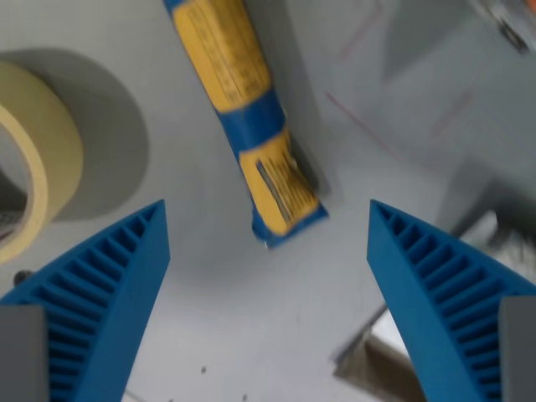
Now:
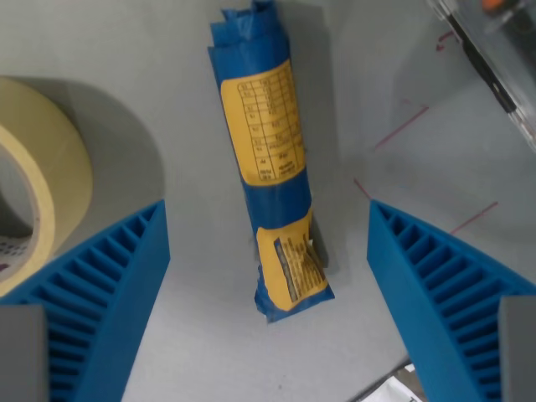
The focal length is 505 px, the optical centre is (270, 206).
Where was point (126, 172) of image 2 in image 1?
[109, 127]
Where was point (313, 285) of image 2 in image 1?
[304, 203]
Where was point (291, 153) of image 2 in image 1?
[253, 72]
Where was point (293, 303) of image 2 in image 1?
[287, 225]
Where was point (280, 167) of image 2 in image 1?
[246, 88]
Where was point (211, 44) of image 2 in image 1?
out of view
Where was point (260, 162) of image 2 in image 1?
[225, 85]
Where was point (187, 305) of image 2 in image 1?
[193, 250]
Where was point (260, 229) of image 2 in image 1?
[240, 153]
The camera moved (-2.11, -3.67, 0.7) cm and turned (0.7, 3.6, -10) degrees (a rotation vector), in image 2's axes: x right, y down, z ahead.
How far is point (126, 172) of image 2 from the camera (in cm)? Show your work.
Same point in image 1: (109, 127)
Lens distortion: small
Corrected for the turn = (109, 127) rotated by (-0.7, -3.6, 10) degrees = (90, 102)
Parallax in y = 102 - 172 = -70 px
Pixels from centre = 102 - 206 = -104 px
Depth = (focal length · move down - pixels from centre · move ahead) / parallax = (505 · (-3.67) - (-104) · 0.7) / (-70) = (-1853.35 - (-72.8)) / (-70) = -1780.55 / (-70) = 25.4 cm
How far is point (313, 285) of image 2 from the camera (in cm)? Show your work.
Same point in image 1: (304, 203)
Lens distortion: small
Corrected for the turn = (304, 203) rotated by (-0.7, -3.6, 10) degrees = (272, 212)
Parallax in y = 212 - 285 = -73 px
Pixels from centre = 212 - 206 = 6 px
Depth = (focal length · move down - pixels from centre · move ahead) / parallax = (505 · (-3.67) - 6 · 0.7) / (-73) = (-1853.35 - 4.2) / (-73) = -1857.55 / (-73) = 25.4 cm
